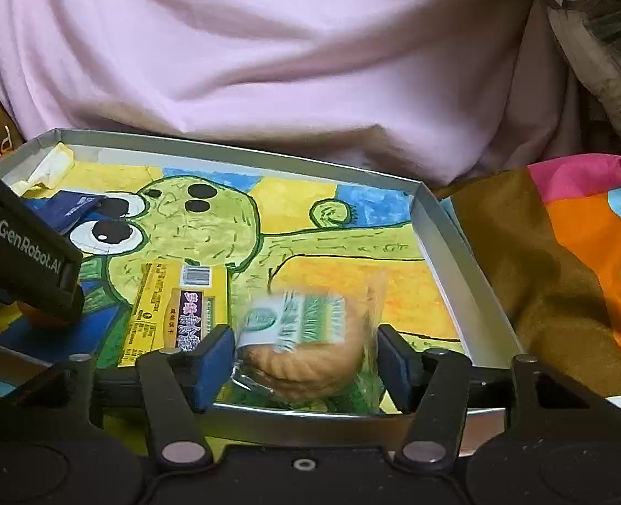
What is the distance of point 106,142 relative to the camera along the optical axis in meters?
0.328

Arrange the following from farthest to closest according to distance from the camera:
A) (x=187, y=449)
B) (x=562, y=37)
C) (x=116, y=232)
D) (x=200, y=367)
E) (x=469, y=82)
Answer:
(x=469, y=82), (x=562, y=37), (x=116, y=232), (x=200, y=367), (x=187, y=449)

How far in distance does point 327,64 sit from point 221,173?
0.466 ft

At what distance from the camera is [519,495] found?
0.145 feet

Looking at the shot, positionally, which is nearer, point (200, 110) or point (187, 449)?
point (187, 449)

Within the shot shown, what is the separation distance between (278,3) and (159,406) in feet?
1.176

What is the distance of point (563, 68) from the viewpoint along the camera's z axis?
0.368 m

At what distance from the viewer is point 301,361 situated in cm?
12.8

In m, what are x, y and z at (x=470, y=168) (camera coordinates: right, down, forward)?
(0.156, -0.081, 0.375)

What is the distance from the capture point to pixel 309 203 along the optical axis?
0.336m

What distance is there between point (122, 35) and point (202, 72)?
0.286 ft

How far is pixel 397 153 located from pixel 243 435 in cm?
29.3

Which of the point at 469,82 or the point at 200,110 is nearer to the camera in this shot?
the point at 200,110

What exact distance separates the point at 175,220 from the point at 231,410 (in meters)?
0.192

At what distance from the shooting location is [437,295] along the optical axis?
26.5 centimetres

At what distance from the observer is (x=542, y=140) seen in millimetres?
371

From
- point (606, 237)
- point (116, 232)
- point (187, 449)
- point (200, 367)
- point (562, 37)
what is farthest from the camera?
point (562, 37)

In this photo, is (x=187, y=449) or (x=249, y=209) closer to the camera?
(x=187, y=449)

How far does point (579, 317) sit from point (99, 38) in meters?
0.420

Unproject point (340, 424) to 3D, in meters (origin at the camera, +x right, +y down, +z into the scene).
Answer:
(0.010, 0.056, 0.126)

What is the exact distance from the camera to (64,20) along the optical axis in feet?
0.951

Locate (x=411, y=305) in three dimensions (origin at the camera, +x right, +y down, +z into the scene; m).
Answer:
(0.063, 0.034, 0.252)

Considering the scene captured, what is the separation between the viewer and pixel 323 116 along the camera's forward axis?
348mm
